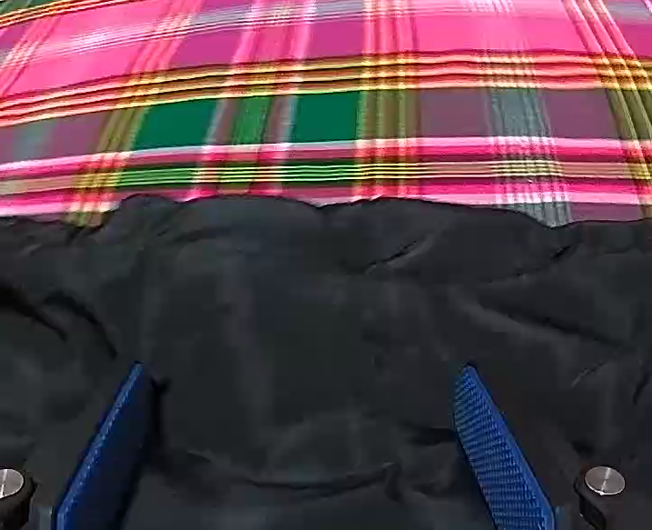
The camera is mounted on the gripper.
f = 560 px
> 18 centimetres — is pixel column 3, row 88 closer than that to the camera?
No
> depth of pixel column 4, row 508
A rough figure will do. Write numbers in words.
Six centimetres
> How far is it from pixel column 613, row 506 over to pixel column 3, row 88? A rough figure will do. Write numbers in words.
Forty-three centimetres
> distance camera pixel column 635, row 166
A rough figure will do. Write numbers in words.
Twenty-three centimetres
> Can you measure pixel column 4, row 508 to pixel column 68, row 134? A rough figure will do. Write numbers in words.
Twenty-eight centimetres
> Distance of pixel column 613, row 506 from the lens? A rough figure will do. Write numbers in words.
Seven centimetres
